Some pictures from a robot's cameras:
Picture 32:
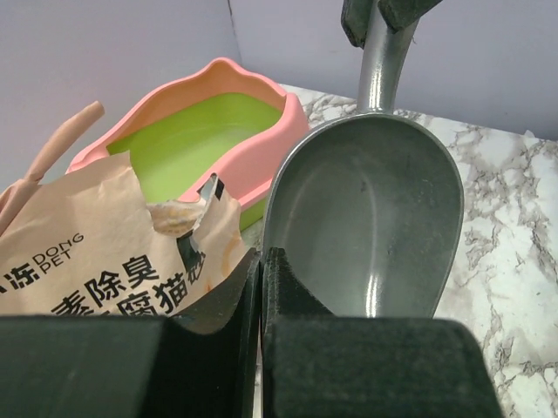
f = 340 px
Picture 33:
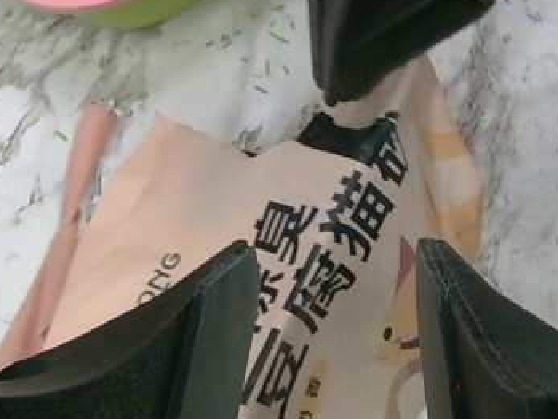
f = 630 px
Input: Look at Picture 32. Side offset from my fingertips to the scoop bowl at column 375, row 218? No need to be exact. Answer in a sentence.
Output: In the left-right direction, the scoop bowl at column 375, row 218 is displaced from the claw by 5 centimetres right.
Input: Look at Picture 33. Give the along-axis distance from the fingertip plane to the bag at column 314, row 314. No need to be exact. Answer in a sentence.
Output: The remaining forward travel before the fingers are even with the bag at column 314, row 314 is 2 centimetres.
